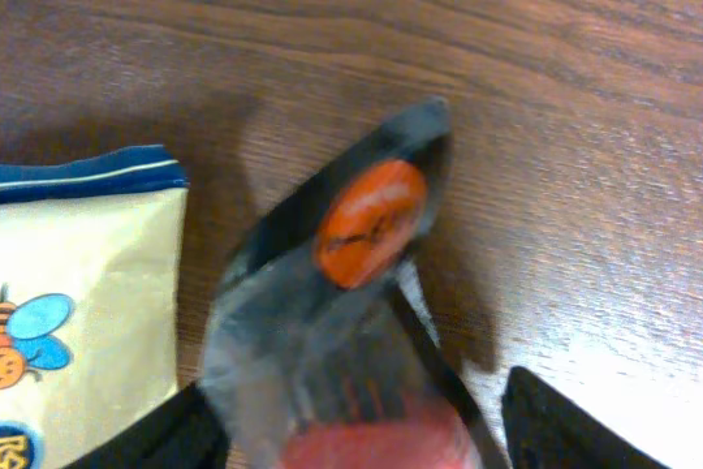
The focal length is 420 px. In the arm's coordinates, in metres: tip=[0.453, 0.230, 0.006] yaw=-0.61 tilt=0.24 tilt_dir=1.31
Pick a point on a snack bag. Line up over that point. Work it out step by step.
Snack bag: pixel (68, 228)
Where the gripper would land: (366, 388)
Offset right in the image ~ -0.058 m
Offset up in the image ~ 0.038 m
Image right, in the arm's axes = (cos(yaw), sin(yaw)) = (cos(-0.61), sin(-0.61)) = (0.820, -0.573)
Image up, in the arm's axes = (-sin(yaw), cos(yaw)) = (0.573, 0.820)
Move = offset right * image right + offset up * image up = -0.058 * (0.820, -0.573) + 0.038 * (0.573, 0.820) = (-0.026, 0.064) m
Goal = tip + move = (0.453, 0.230) + (-0.026, 0.064) = (0.427, 0.294) m
Length of the move = sqrt((-0.026)**2 + 0.064**2) = 0.069 m
Already lined up (within 0.02 m)? 0.069 >= 0.02, so no
